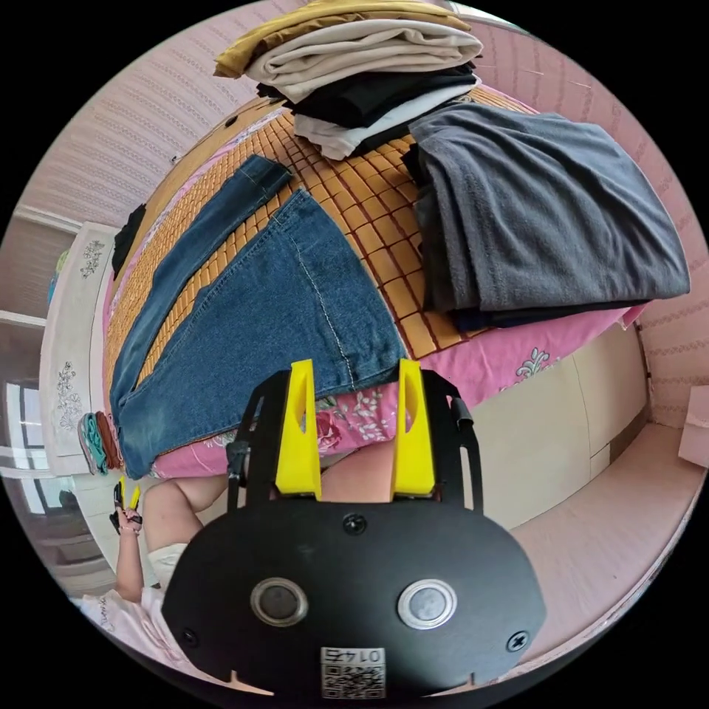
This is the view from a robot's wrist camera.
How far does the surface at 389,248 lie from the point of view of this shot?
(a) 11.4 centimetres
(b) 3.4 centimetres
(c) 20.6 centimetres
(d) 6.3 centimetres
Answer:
(c) 20.6 centimetres
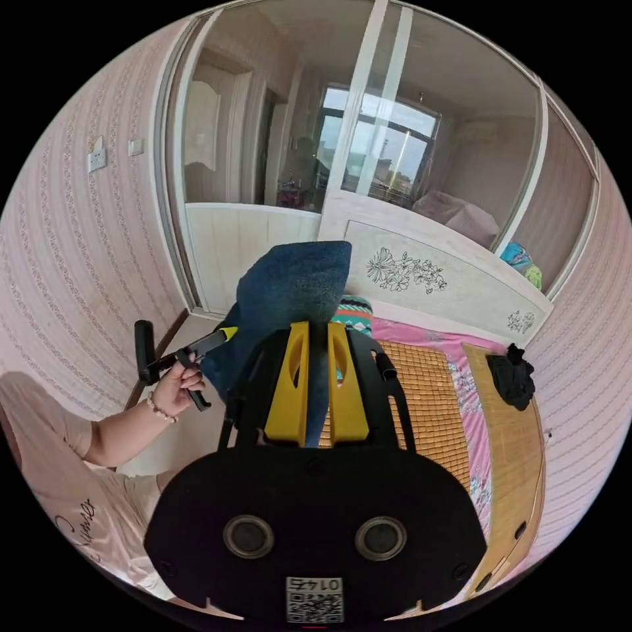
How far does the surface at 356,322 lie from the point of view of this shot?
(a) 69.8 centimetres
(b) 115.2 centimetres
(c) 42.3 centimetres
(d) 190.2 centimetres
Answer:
(a) 69.8 centimetres
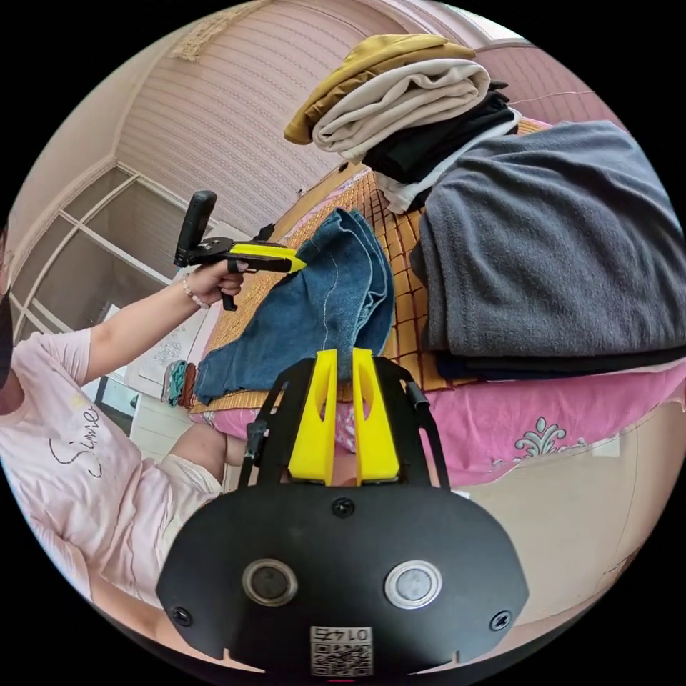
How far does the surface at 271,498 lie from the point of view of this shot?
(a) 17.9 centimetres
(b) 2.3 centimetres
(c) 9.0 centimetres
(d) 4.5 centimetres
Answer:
(d) 4.5 centimetres
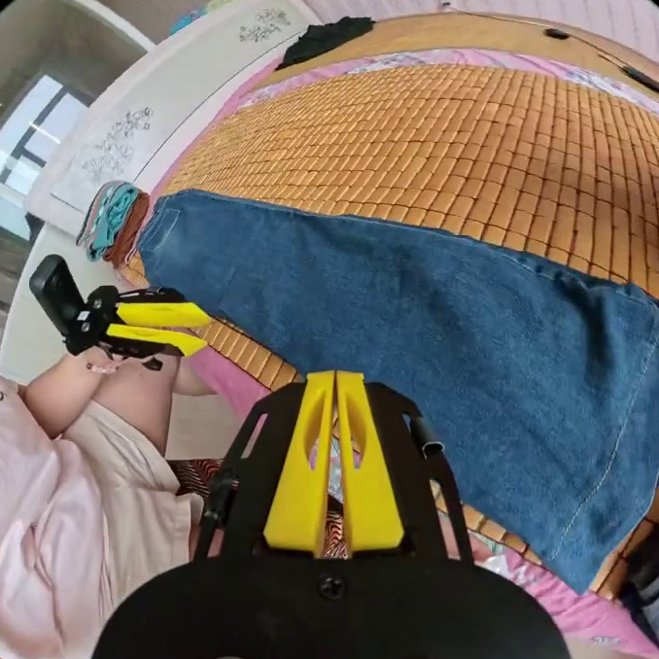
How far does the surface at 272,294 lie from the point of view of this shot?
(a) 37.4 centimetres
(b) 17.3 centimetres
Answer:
(a) 37.4 centimetres
